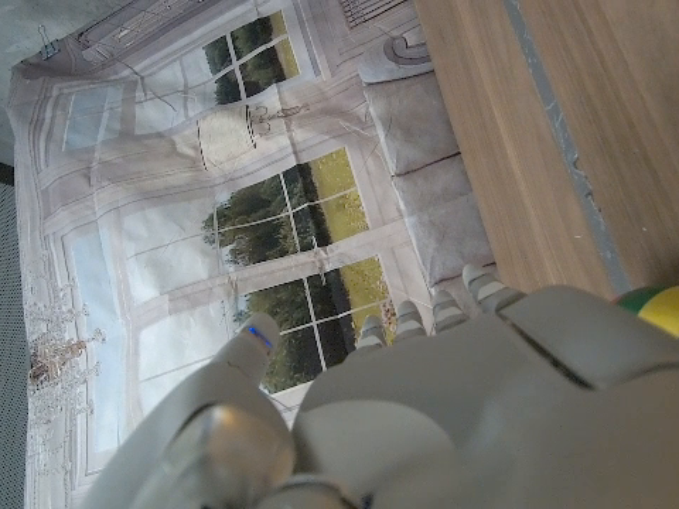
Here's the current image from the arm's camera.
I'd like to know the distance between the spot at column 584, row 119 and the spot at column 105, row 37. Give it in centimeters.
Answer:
101.6 centimeters
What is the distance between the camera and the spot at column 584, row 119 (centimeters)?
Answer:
20.1 centimeters
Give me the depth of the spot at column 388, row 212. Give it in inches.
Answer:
20.6 inches
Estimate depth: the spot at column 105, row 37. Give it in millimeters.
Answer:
807 millimeters
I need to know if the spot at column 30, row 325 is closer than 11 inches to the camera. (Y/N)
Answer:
N
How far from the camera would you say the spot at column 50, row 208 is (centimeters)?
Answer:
64.8 centimeters
